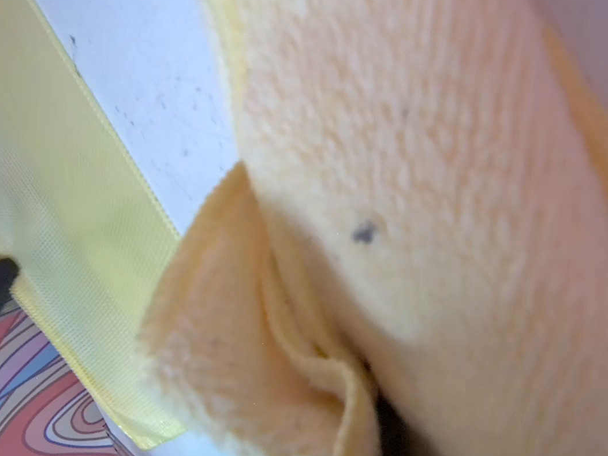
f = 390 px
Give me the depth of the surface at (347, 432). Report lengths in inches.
2.8 in
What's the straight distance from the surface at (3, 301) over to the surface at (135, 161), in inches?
9.8 in
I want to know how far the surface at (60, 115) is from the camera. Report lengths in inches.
8.0 in
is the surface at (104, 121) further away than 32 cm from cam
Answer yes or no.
no
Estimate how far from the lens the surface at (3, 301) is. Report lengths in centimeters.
34.9 cm
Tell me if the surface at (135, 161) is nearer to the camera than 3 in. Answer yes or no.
no
